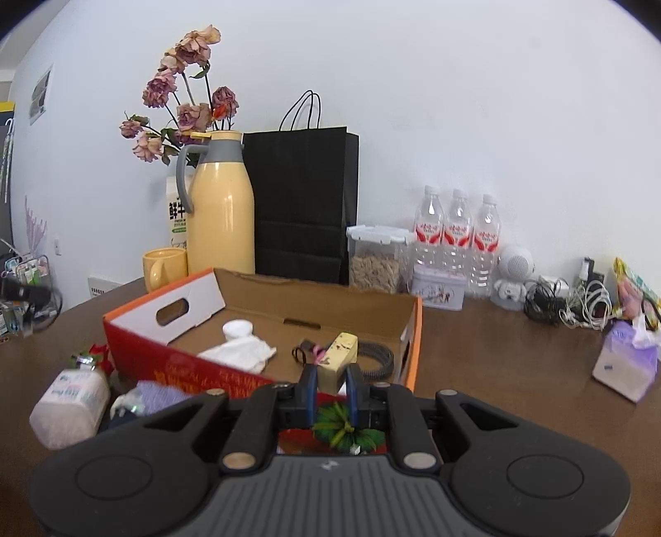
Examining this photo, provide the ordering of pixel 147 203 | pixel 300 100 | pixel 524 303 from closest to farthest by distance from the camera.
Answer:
1. pixel 524 303
2. pixel 300 100
3. pixel 147 203

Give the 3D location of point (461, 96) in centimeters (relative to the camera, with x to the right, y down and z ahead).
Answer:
(28.4, -44.1, 52.0)

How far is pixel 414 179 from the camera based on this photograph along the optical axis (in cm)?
61.8

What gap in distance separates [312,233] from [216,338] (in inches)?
11.90

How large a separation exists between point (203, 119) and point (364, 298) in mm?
494

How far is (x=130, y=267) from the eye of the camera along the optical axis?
3.206 ft

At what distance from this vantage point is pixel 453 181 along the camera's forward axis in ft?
1.940

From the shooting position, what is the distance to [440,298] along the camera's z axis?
0.549 meters

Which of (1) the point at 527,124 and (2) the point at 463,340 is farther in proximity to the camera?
(1) the point at 527,124

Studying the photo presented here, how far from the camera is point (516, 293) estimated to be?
1.886ft

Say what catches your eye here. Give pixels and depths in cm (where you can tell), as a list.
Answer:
- yellowish block (339, 362)
- coiled black cable (374, 359)
- yellow jug (221, 207): 50.9 cm
- white cap (236, 329): 39.5 cm
- snack jar (374, 260): 56.8 cm
- white bottle (70, 407)

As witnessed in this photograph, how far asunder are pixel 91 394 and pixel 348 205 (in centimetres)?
53.2

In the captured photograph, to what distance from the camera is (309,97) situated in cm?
61.4

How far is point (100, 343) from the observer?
35.5 centimetres

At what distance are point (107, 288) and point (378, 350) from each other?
4.029 ft

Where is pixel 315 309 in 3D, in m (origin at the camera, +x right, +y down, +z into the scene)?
(-0.022, 0.016, 0.444)

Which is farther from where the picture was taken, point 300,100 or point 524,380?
point 300,100

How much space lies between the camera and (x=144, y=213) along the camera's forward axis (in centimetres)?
87.8
